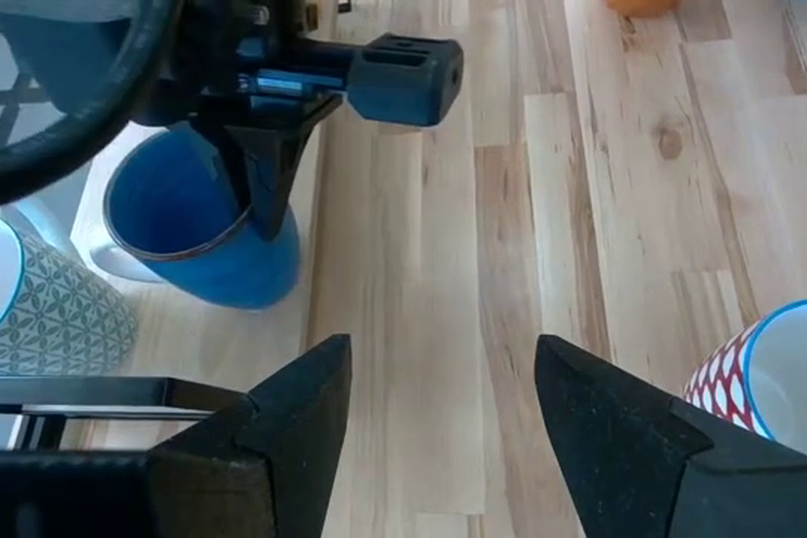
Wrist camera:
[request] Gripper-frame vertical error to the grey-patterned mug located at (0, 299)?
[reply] 4.5cm down
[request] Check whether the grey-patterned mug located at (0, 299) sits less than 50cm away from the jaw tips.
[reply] yes
